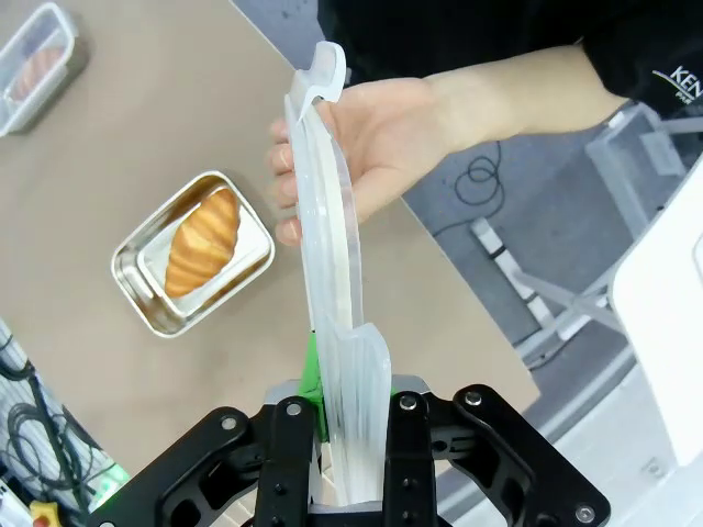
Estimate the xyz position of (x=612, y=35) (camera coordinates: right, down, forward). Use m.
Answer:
(0.238, -0.216, 0.263)

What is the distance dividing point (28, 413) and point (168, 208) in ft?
2.240

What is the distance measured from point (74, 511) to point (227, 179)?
0.904 m

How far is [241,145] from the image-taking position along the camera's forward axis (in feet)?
1.493

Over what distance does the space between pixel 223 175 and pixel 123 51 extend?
0.256 metres

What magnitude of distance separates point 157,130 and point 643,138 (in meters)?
1.758

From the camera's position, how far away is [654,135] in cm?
126.8

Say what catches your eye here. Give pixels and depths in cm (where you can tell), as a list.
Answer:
- lid (331, 253)
- table (133, 144): 44.6 cm
- open tin (192, 253): 42.4 cm
- lidded tin (43, 60): 38.4 cm

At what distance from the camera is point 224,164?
1.502 ft

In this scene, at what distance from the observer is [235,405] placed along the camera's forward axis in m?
0.508

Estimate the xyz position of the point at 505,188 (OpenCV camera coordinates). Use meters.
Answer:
(0.568, -0.306, 1.380)

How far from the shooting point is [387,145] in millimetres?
235

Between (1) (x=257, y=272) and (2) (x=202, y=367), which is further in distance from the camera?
(2) (x=202, y=367)

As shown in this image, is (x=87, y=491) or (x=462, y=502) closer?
(x=87, y=491)

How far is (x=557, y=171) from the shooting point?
137.5 centimetres

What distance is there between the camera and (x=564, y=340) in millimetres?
1474

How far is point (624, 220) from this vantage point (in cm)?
141.0

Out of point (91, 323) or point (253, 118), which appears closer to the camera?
point (253, 118)
